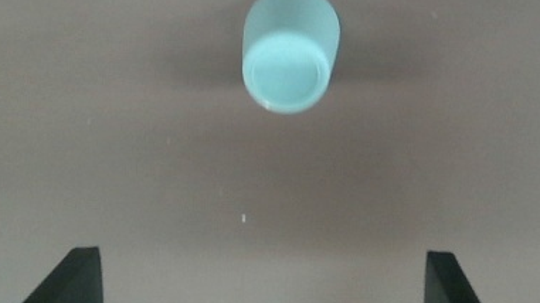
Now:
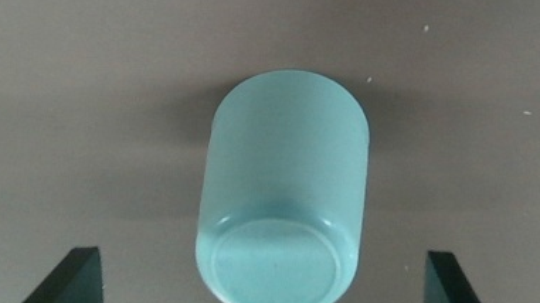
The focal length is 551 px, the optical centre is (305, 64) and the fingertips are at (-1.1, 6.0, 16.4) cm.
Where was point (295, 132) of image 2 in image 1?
[295, 11]
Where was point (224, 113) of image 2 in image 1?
[252, 11]
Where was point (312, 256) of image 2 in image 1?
[305, 66]
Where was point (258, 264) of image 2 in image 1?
[276, 70]
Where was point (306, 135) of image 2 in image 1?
[301, 13]
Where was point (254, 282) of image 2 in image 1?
[273, 81]
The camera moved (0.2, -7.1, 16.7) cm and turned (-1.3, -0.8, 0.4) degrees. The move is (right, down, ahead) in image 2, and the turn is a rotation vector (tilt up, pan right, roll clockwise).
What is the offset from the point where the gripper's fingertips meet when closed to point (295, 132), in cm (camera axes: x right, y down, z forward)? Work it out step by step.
Same point in image 1: (295, 11)
Lens distortion: small
Without the rotation = (295, 11) rotated by (1.3, 0.8, -0.4) degrees = (302, -2)
Parallax in y = -2 - 132 = -134 px
Pixels from centre = -2 - 64 = -66 px
Depth = (focal length * move down - pixels from centre * move ahead) / parallax = (551 * (-7.1) - (-66) * 16.7) / (-134) = (-3912.1 - (-1102.2)) / (-134) = -2809.9 / (-134) = 21.0 cm
Right of the camera = (x - centre x) * depth / focal length = (295 - 305) * 21.0 / 551 = -0.4 cm
Down from the camera = (y - centre y) * depth / focal length = (132 - 64) * 21.0 / 551 = 2.6 cm
From the fingertips = (right, down, depth) - fingertips = (-0.4, 2.6, 21.0) - (-1.1, 6.0, 16.4) = (0.7, -3.4, 4.6) cm
Would closing now pinch that exact spot? no
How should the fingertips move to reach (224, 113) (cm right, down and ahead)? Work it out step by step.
Same point in image 1: (252, 11)
Lens distortion: small
Without the rotation = (252, 11) rotated by (1.3, 0.8, -0.4) degrees = (259, -1)
Parallax in y = -1 - 113 = -114 px
Pixels from centre = -1 - 64 = -65 px
Depth = (focal length * move down - pixels from centre * move ahead) / parallax = (551 * (-7.1) - (-65) * 16.7) / (-114) = (-3912.1 - (-1085.5)) / (-114) = -2826.6 / (-114) = 24.8 cm
Right of the camera = (x - centre x) * depth / focal length = (224 - 305) * 24.8 / 551 = -3.6 cm
Down from the camera = (y - centre y) * depth / focal length = (113 - 64) * 24.8 / 551 = 2.2 cm
From the fingertips = (right, down, depth) - fingertips = (-3.6, 2.2, 24.8) - (-1.1, 6.0, 16.4) = (-2.5, -3.8, 8.4) cm
Would closing now pinch that exact spot? no
